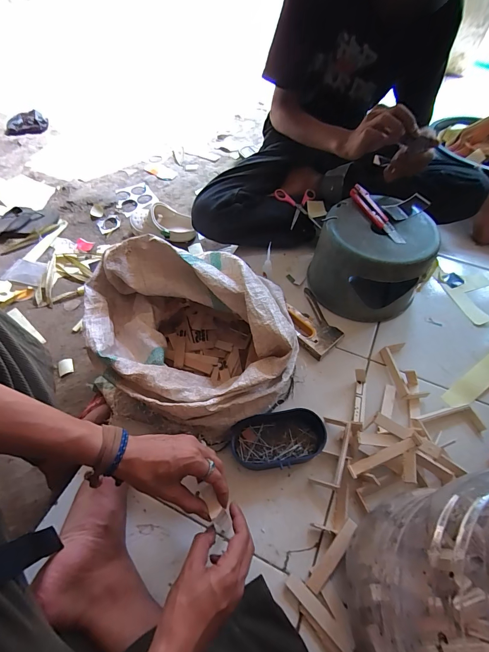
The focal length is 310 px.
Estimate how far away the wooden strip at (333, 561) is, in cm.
45.0
